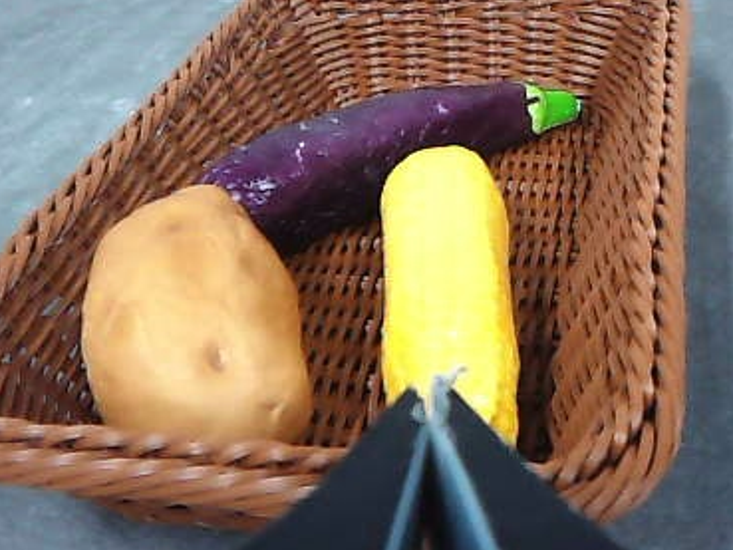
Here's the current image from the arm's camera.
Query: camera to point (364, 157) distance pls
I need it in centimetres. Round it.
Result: It's roughly 32 cm from the lens.
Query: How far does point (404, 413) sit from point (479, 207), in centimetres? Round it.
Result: It's about 16 cm.
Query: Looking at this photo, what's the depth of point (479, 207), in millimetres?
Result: 273 mm, roughly.
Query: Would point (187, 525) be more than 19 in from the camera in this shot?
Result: no
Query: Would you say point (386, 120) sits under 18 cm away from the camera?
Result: no
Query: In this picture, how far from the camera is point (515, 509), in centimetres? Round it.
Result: 9 cm from the camera.
